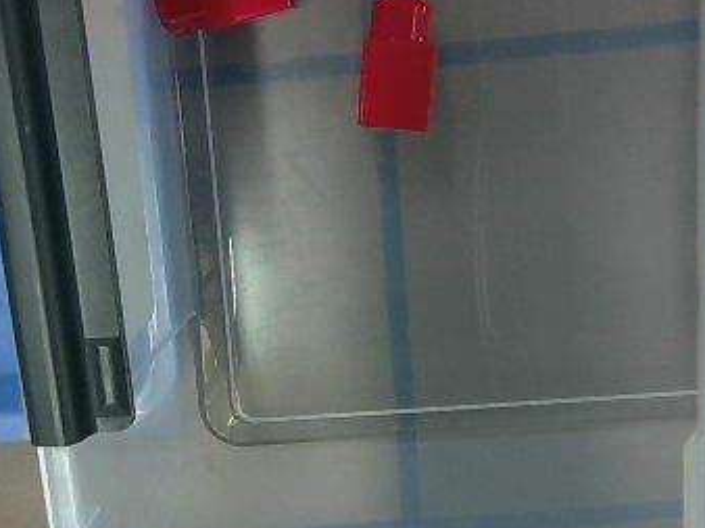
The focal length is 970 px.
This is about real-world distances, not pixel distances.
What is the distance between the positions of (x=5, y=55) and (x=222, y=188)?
0.19m

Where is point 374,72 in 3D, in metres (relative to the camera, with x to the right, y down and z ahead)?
(0.009, -0.081, 0.410)

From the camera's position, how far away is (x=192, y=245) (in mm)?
460

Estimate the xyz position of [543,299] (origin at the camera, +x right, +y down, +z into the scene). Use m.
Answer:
(0.092, 0.017, 0.476)

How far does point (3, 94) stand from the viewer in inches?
10.82

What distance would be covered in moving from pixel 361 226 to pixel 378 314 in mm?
44

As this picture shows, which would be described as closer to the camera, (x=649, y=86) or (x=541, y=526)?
(x=649, y=86)

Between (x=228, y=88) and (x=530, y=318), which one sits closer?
(x=228, y=88)

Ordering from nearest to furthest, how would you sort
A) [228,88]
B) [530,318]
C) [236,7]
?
1. [236,7]
2. [228,88]
3. [530,318]

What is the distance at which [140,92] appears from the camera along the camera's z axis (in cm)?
40.3

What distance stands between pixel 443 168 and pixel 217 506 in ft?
0.67

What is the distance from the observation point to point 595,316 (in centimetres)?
47.8

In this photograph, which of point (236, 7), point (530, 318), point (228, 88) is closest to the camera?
point (236, 7)

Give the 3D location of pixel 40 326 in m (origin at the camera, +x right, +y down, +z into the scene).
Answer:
(-0.095, 0.019, 0.290)

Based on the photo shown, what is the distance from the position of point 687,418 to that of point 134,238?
29.1 centimetres

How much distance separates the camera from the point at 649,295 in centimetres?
47.7

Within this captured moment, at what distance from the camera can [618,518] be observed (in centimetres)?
50.1

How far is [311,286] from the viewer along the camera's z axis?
1.540 feet

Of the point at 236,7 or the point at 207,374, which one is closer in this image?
the point at 236,7

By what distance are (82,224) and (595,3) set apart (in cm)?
27.0

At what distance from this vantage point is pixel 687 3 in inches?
17.64

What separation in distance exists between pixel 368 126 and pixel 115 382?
0.557 feet

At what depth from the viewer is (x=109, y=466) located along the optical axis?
335 mm
